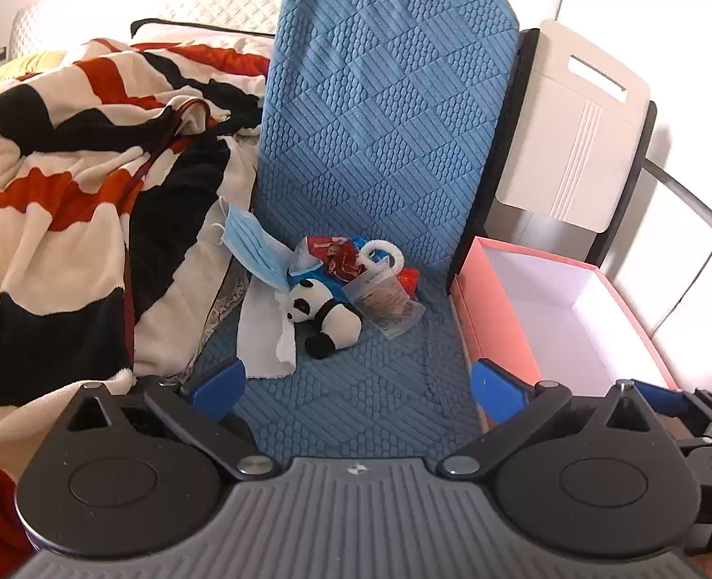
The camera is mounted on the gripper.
Q: Guess how far the blue face mask at (x=250, y=248) is from the lens. [inches] Number only.
A: 18.8
Q: The spot at (x=473, y=351) and the open pink box at (x=560, y=314): which is further from the camera?
A: open pink box at (x=560, y=314)
Q: What's the range from the camera to the white cloth at (x=266, y=336) (inches)? Number only.
A: 18.1
Q: Find the real distance, not the image one, between the white cloth at (x=266, y=336) and the open pink box at (x=560, y=314). [inches] Number only.
A: 21.5
Q: Using depth, how far is the cream headboard panel at (x=574, y=126) from the panda plush at (x=325, y=315) (inches)? Number only.
A: 19.8
Q: Which of the spot at (x=557, y=355) or the blue quilted mat at (x=360, y=397) is the shorter distance from the camera?
A: blue quilted mat at (x=360, y=397)
Q: Which sits closer to the camera, the spot at (x=168, y=70) or the cream headboard panel at (x=574, y=126), in this frame?
A: cream headboard panel at (x=574, y=126)
Q: Report the point-to-point distance between the blue quilted mat at (x=360, y=397) and the blue face mask at (x=250, y=248). [inches] Number only.
A: 9.9
